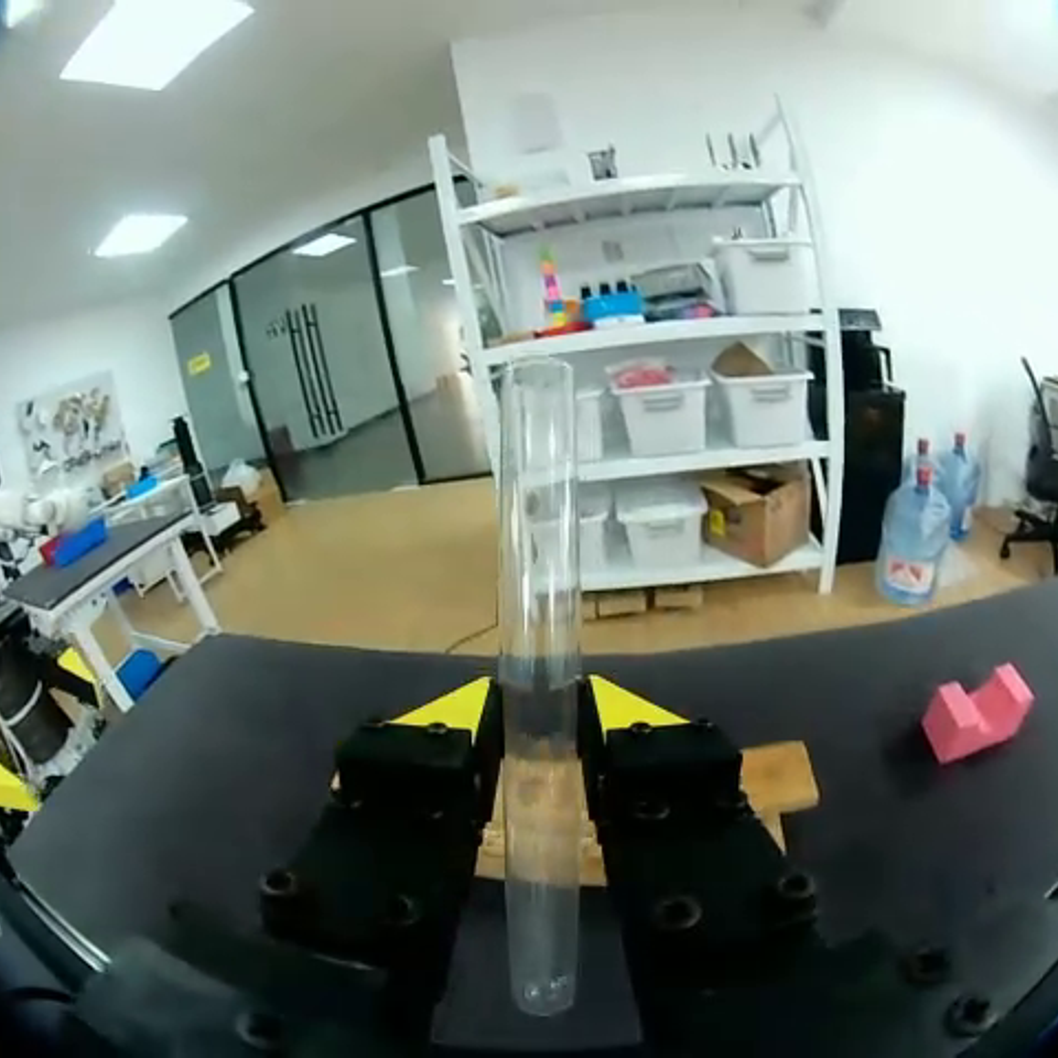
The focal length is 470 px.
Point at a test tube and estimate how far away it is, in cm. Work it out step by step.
Location: (536, 666)
Edges: (501, 688), (576, 687)
Apparent span = √((576 - 501)² + (688 - 687)²) = 75 px
True span ≈ 1.6 cm
Distance = focal length · true span / apparent span = 470 · 1.6 / 75 = 10.0 cm
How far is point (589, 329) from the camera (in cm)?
138.6
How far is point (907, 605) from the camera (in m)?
1.322
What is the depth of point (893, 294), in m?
1.481
